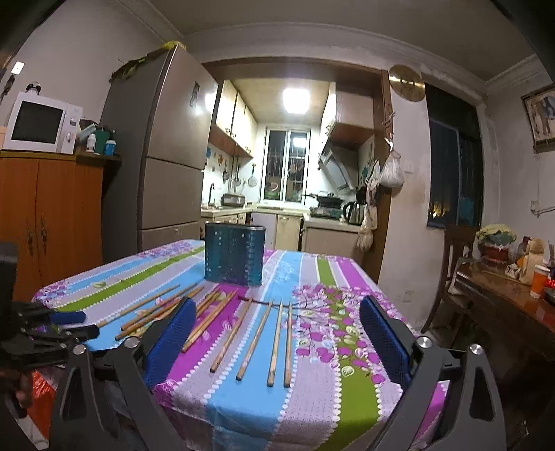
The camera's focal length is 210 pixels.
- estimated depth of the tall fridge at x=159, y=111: 0.805 meters
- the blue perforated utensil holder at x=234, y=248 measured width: 0.142 meters
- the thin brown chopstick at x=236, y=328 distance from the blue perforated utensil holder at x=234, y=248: 0.211 meters
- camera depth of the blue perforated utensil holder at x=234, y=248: 0.483 meters
